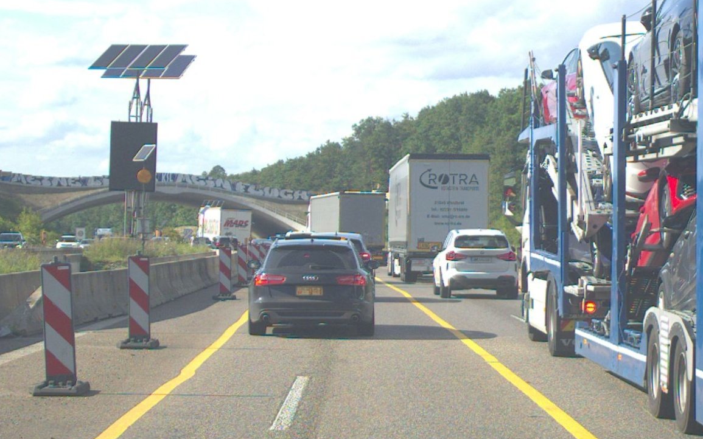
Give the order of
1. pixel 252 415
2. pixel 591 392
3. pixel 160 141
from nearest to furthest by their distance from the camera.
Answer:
pixel 252 415 < pixel 591 392 < pixel 160 141

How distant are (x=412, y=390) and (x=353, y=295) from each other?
941 centimetres

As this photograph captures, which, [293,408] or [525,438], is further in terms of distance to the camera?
[293,408]

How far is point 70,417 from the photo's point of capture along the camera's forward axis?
1698 cm

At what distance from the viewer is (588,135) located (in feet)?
79.9

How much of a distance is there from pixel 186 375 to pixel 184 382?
1154 mm

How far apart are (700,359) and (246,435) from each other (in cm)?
350

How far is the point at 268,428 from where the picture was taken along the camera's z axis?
16175mm

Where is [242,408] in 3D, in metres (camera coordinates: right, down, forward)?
(-0.94, 1.62, 17.97)

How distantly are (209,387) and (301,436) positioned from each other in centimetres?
487

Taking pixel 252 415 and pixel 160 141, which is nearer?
pixel 252 415

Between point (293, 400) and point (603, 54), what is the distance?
27.4ft

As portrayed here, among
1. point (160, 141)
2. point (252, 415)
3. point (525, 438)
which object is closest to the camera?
point (525, 438)

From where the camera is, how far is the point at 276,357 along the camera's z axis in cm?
2530

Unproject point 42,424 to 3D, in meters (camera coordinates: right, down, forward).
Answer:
(-2.42, 1.59, 16.34)

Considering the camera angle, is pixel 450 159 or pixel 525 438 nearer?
pixel 525 438

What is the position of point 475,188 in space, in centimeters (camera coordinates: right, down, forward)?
(388, -96, 6494)

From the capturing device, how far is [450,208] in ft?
213

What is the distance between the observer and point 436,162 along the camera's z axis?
213ft

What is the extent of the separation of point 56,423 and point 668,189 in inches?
340

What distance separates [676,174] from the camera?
1998 cm

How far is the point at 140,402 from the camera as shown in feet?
60.4

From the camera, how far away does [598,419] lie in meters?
17.3
